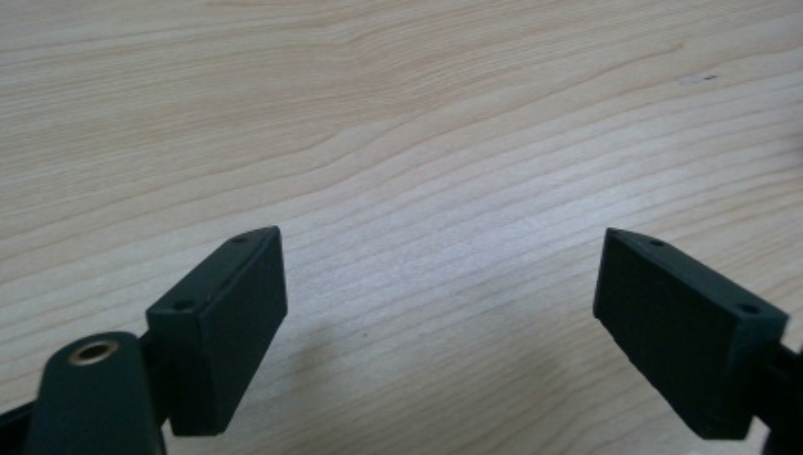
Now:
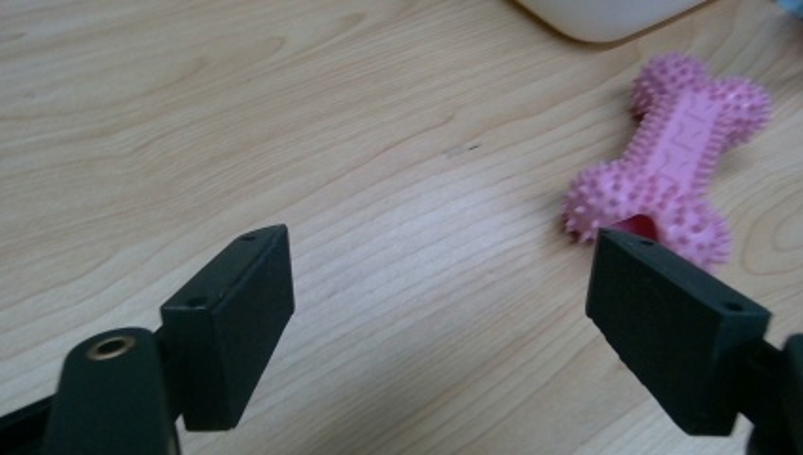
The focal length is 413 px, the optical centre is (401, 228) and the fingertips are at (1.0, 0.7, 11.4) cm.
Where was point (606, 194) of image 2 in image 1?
out of view
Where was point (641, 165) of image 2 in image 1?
out of view
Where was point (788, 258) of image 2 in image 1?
out of view
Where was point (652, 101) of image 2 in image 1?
out of view
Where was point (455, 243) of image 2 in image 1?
[698, 170]
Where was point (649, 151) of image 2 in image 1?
out of view
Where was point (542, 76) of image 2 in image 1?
[784, 13]
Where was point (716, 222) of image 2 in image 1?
out of view
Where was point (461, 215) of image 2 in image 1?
[703, 143]
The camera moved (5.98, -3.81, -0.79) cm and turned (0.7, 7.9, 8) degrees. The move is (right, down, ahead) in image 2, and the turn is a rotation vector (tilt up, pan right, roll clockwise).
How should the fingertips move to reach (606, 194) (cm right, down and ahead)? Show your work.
In image 1: out of view, so can't triangulate
Depth: about 15.3 cm
Right of the camera = (x - centre x) * depth / focal length = (606 - 401) * 15.3 / 413 = 7.6 cm
Down from the camera = (y - centre y) * depth / focal length = (194 - 228) * 15.3 / 413 = -1.3 cm
Offset = (right, down, depth) - fingertips = (7.6, -1.3, 15.3) - (1.0, 0.7, 11.4) = (6.6, -2.0, 3.9) cm
If I closed now, would that point be between the fingertips? no
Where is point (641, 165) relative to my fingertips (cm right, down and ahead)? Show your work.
In image 1: out of view, so can't triangulate
Depth: about 15.8 cm
Right of the camera = (x - centre x) * depth / focal length = (641 - 401) * 15.8 / 413 = 9.2 cm
Down from the camera = (y - centre y) * depth / focal length = (165 - 228) * 15.8 / 413 = -2.4 cm
Offset = (right, down, depth) - fingertips = (9.2, -2.4, 15.8) - (1.0, 0.7, 11.4) = (8.2, -3.1, 4.4) cm
If I closed now, would that point be between the fingertips? no
